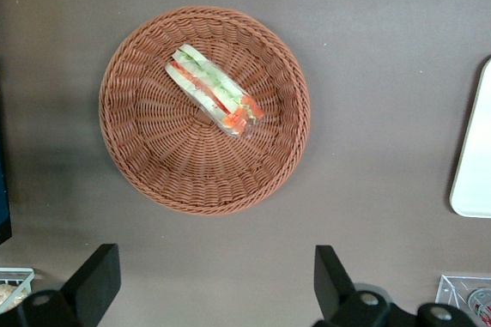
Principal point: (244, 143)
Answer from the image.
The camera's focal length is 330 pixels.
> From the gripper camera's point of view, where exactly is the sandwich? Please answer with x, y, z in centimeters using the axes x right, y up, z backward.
(-3.6, 6.2, -39.7)
